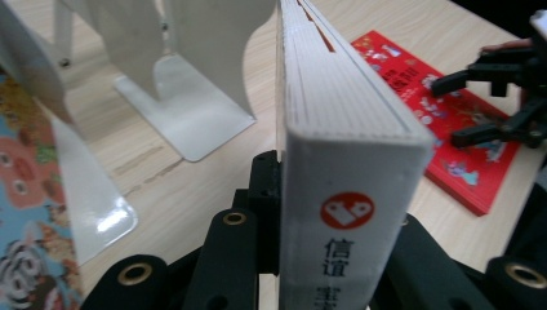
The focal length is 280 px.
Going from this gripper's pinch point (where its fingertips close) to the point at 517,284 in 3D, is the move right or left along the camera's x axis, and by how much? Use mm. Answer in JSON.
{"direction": "right", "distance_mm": 39}

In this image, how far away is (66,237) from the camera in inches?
7.76

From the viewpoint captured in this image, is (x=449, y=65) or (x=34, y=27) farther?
(x=449, y=65)

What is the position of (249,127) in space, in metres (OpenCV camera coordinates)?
(-0.025, -0.029, 0.294)

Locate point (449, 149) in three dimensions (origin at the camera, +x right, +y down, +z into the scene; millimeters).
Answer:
(195, -7, 309)

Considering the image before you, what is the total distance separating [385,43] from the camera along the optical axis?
41.0 cm

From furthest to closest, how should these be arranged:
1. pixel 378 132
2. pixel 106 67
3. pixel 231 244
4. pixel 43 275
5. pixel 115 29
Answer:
1. pixel 106 67
2. pixel 115 29
3. pixel 43 275
4. pixel 231 244
5. pixel 378 132

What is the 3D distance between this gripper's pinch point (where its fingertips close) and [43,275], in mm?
156

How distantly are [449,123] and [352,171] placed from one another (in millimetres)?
355

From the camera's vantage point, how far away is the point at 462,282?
0.052 metres

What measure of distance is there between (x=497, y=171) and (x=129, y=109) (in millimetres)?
393

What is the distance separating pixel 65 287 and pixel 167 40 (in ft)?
0.834

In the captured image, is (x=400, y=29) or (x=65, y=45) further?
(x=400, y=29)

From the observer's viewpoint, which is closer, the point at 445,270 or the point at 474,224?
the point at 445,270

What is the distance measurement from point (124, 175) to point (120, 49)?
0.111 metres

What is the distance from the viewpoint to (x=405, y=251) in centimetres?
6.1

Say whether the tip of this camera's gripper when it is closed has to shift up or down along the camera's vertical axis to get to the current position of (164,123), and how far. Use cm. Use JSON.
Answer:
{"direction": "up", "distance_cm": 3.9}

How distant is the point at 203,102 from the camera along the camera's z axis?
0.981 feet

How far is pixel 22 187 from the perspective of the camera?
17.0 cm

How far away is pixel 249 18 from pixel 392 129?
213mm

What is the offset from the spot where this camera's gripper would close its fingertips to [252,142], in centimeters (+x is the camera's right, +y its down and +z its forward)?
(-3.1, -2.0, 17.0)

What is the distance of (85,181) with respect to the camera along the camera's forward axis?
0.230 meters

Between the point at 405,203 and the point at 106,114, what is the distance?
11.64 inches

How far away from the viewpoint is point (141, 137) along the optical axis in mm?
263

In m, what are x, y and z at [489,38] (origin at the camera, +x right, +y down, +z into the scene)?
(0.387, -0.210, 0.498)

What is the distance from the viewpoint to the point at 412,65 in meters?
0.390

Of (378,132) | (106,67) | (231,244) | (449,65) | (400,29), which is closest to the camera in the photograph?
(378,132)
